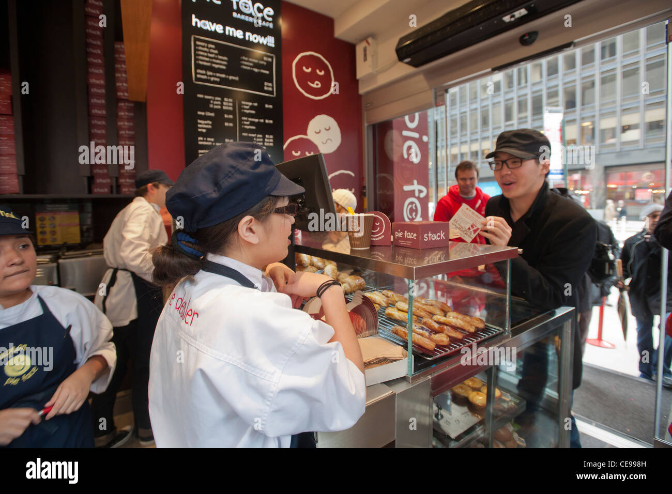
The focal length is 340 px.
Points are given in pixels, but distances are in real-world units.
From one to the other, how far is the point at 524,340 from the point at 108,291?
259 cm

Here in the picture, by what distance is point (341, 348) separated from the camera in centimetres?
74

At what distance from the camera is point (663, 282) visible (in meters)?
2.20

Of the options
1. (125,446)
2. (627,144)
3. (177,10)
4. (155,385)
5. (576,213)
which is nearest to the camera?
(155,385)

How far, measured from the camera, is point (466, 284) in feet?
5.24

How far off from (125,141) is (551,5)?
324 cm

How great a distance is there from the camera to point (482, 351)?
1.19m

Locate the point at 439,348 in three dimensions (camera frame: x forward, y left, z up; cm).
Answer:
(118, -36, -36)

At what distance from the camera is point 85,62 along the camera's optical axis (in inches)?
93.8

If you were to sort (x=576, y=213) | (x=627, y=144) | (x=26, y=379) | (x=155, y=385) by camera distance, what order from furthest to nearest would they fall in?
1. (x=627, y=144)
2. (x=576, y=213)
3. (x=26, y=379)
4. (x=155, y=385)

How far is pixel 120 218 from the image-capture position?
2.39 meters

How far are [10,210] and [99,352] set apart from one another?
68 cm

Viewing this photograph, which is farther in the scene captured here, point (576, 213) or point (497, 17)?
point (497, 17)

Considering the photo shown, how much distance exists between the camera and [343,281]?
63.7 inches

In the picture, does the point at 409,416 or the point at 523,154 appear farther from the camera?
the point at 523,154

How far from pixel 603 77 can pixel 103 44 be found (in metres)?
6.05

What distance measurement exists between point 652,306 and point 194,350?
3.77m

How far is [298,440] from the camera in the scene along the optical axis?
85cm

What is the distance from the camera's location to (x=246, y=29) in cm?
316

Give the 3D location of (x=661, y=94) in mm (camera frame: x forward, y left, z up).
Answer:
(2270, -2203, 1033)

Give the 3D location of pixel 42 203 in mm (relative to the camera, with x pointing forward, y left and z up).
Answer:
(2488, 2178, 324)

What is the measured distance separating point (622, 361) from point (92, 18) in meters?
5.65

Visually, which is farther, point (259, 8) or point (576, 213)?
point (259, 8)
